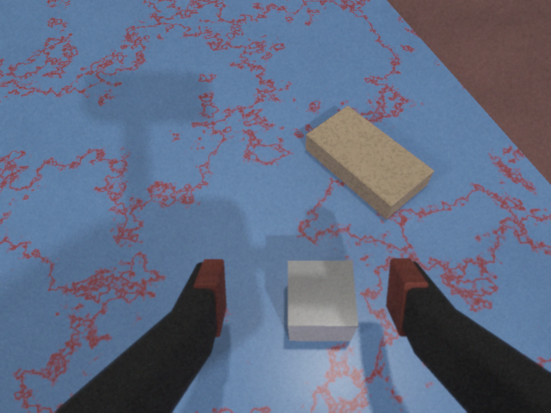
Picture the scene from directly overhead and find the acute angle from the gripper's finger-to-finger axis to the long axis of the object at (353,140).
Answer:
50°.
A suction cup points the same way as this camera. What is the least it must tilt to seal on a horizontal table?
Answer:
31°.
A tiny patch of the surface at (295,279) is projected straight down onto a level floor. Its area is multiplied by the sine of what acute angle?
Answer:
90°.
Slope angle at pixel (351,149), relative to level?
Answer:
0°.
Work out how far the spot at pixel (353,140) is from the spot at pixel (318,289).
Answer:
4 inches.
